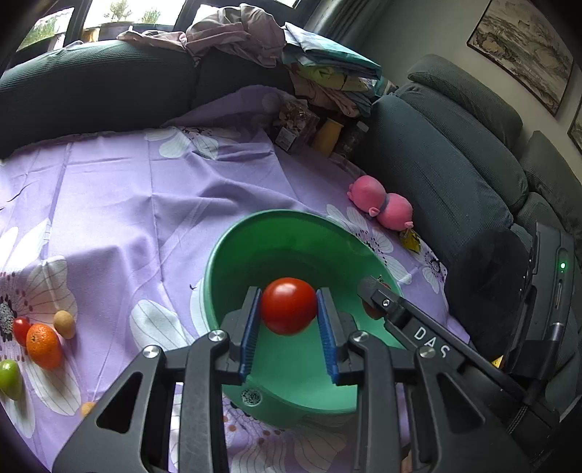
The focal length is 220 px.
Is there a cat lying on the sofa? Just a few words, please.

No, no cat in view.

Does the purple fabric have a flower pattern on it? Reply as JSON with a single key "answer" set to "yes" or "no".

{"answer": "yes"}

What's the depth of the round red tomato near 288,305 in this frame (cm)?

10.5 cm

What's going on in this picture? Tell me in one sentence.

Black gripper fingers have a round red tomato between them over a green bowl on a purple flowered cloth, with small colourful round items to the left and dark sofa cushions around.

Range to the pink plush toy near 380,207 (cm)?

49.4 cm

